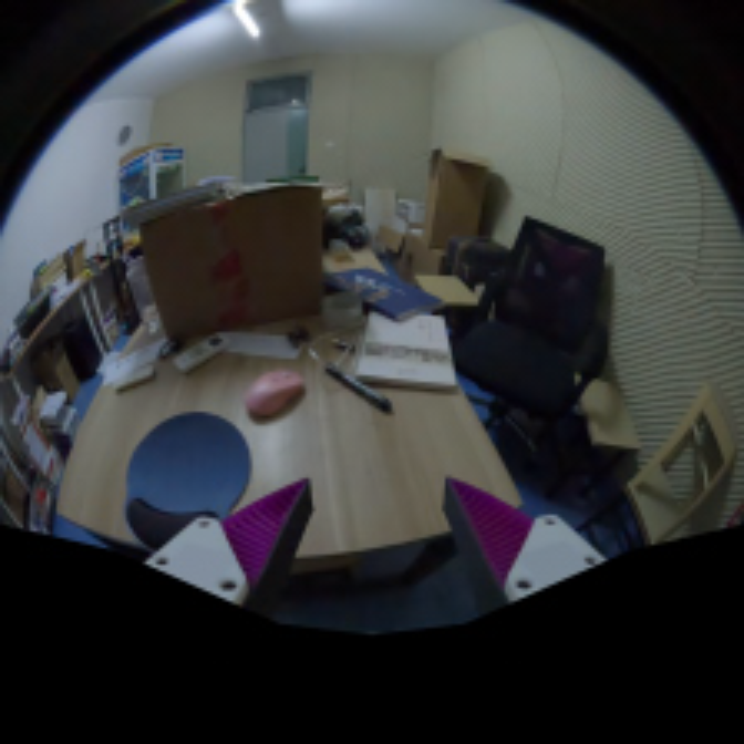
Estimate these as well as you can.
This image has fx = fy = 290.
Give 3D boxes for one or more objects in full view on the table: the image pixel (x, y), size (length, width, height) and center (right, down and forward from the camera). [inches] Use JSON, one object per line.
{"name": "pink computer mouse", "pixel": [270, 393], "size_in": [4.0, 2.4, 1.3], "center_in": [-6.4, 1.3, 18.1]}

